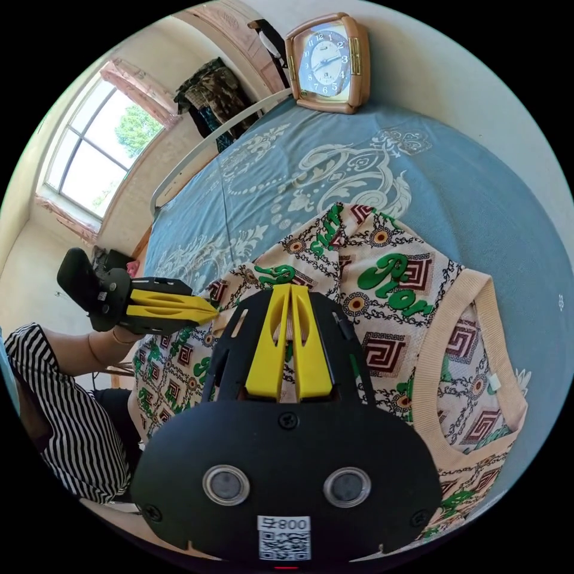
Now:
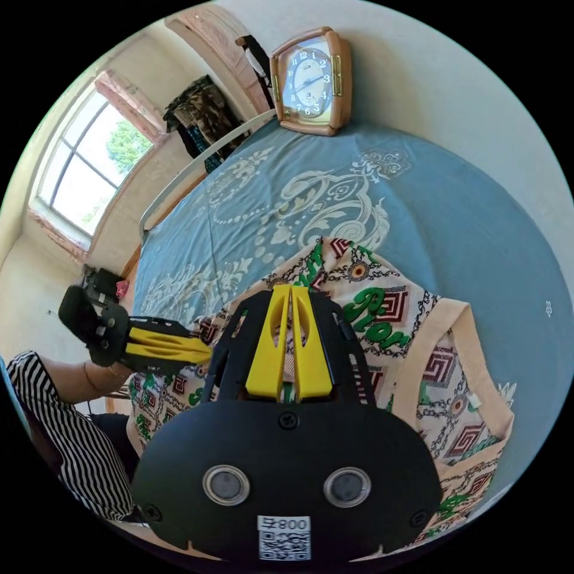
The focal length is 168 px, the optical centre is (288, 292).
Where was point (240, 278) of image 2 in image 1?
[255, 244]
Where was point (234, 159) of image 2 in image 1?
[249, 136]
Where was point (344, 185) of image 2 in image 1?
[364, 157]
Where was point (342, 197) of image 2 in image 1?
[363, 168]
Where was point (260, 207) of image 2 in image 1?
[277, 177]
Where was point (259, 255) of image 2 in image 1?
[276, 222]
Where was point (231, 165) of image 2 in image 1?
[245, 141]
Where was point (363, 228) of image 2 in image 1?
[384, 198]
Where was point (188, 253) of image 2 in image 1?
[200, 224]
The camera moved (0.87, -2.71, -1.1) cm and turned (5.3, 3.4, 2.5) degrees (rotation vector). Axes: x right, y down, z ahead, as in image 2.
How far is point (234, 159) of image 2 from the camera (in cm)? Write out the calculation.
In image 1: (249, 136)
Lens distortion: too large to triangulate
Depth by eye ≈ 59.3 cm
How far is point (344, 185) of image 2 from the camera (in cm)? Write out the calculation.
In image 1: (364, 157)
Lens distortion: too large to triangulate
Depth by eye ≈ 27.6 cm
